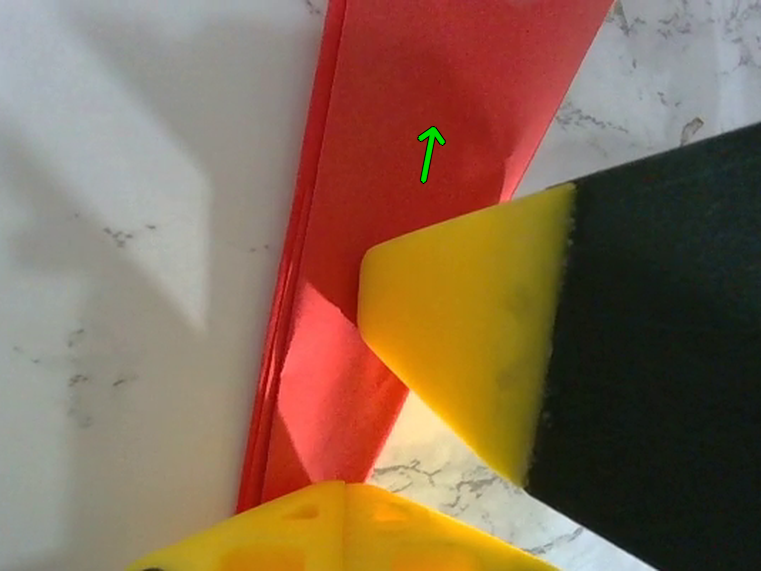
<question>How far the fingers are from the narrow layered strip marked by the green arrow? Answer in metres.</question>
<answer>0.069 m</answer>
